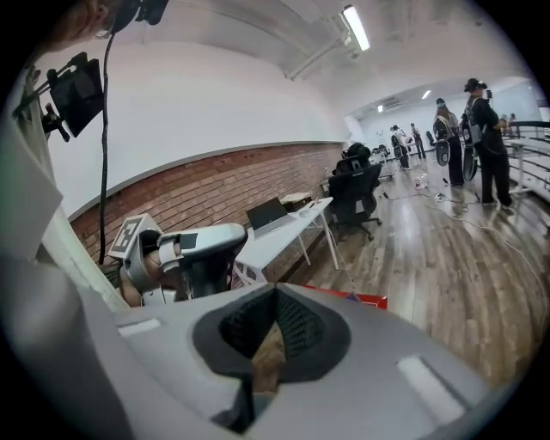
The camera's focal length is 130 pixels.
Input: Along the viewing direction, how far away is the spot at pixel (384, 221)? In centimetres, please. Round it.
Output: 155cm
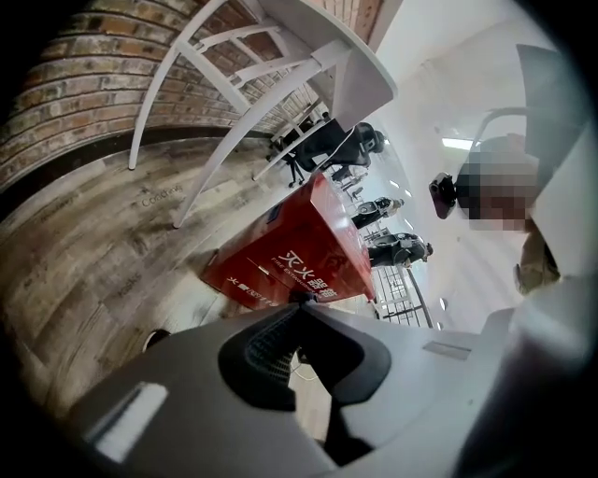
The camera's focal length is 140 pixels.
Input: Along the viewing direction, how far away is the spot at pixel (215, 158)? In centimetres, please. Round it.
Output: 28cm
